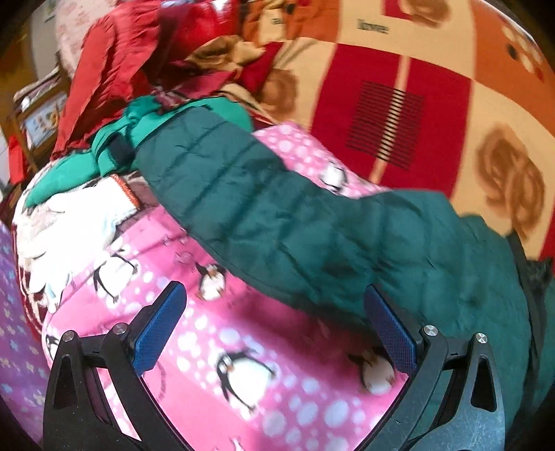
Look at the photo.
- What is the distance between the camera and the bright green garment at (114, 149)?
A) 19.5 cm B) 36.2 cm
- A
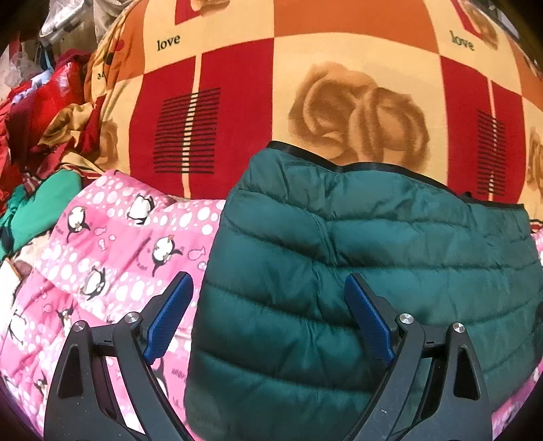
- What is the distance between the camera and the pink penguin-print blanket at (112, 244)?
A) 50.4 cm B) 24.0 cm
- B
